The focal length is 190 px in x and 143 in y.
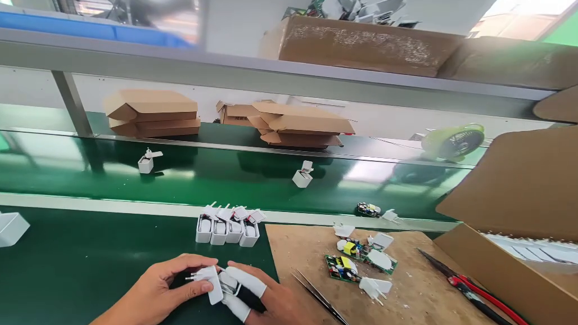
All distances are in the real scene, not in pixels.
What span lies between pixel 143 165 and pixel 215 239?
0.37 meters

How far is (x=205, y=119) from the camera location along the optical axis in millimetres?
2011

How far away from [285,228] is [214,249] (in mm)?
182

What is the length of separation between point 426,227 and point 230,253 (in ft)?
1.85

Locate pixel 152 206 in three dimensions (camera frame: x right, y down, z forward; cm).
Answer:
(-31.5, 14.5, 38.4)

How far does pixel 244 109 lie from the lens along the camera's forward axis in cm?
169.0

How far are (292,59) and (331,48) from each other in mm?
54

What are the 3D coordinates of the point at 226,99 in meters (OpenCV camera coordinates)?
(-0.612, -0.865, 1.777)

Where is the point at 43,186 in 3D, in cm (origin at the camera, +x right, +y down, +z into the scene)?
(-67.3, 10.3, 34.4)

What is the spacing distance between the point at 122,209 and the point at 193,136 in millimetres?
629

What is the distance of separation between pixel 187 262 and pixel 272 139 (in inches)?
28.13

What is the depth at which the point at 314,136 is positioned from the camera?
922 millimetres

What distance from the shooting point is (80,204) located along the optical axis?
0.31 m

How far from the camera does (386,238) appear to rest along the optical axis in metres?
0.53

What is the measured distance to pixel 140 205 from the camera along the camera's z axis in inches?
15.02

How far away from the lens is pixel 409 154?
1386 millimetres

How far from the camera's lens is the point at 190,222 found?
15.19 inches

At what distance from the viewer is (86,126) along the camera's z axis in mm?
538
